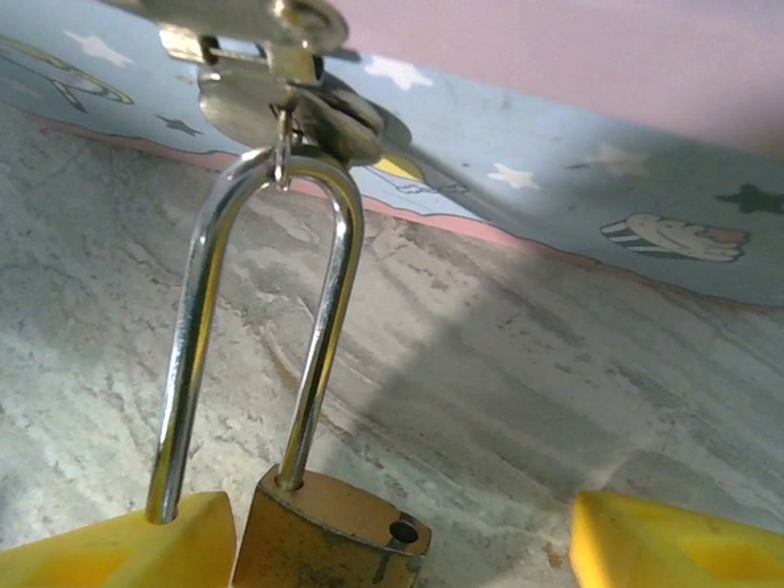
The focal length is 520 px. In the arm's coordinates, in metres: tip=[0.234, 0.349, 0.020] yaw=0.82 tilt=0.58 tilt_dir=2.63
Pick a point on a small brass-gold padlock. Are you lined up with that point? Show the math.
Small brass-gold padlock: pixel (330, 547)
Where the gripper would land: (405, 515)
Gap right in the image ≈ -0.009 m
Gap up in the image ≈ -0.002 m
Image right, in the arm's axes = (cos(yaw), sin(yaw)) = (cos(0.82), sin(0.82)) = (0.682, 0.731)
Image up, in the arm's axes = (-sin(yaw), cos(yaw)) = (-0.731, 0.682)
Move = gap right × image right + gap up × image up = -0.009 × (0.682, 0.731) + (-0.002) × (-0.731, 0.682) = (-0.005, -0.008) m
New position = tip + move = (0.234, 0.349) + (-0.005, -0.008) = (0.229, 0.341) m
Distance to move = √((-0.005)² + (-0.008)²) = 0.009 m
Lined up (within 0.02 m)? 0.009 < 0.02, so yes
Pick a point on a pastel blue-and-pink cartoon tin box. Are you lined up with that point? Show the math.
Pastel blue-and-pink cartoon tin box: pixel (571, 159)
Where the gripper would land: (405, 515)
Gap right in the image ≈ 0.025 m
Gap up in the image ≈ 0.047 m
Image right, in the arm's axes = (cos(yaw), sin(yaw)) = (cos(0.82), sin(0.82)) = (0.682, 0.731)
Image up, in the arm's axes = (-sin(yaw), cos(yaw)) = (-0.731, 0.682)
Move = gap right × image right + gap up × image up = 0.025 × (0.682, 0.731) + 0.047 × (-0.731, 0.682) = (-0.017, 0.050) m
New position = tip + move = (0.234, 0.349) + (-0.017, 0.050) = (0.217, 0.399) m
Distance to move = √((-0.017)² + 0.050²) = 0.053 m
Lined up (within 0.02 m)? 0.053 ≥ 0.02, so no
